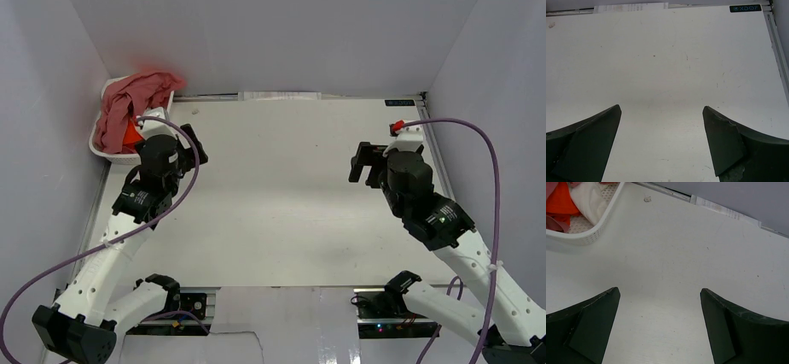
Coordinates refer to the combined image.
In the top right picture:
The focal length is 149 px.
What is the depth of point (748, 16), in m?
0.53
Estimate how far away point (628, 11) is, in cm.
60.4
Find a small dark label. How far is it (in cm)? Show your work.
Pixel: (745, 8)
Edges: (729, 9), (761, 7)
Span in the image = sqrt((761 - 729)^2 + (9 - 7)^2) = 32 px
Physical span ≈ 11.0 cm
Depth = focal length * physical span / span in the image = 149 * 11.0 / 32 = 51.2 cm
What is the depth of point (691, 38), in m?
0.52
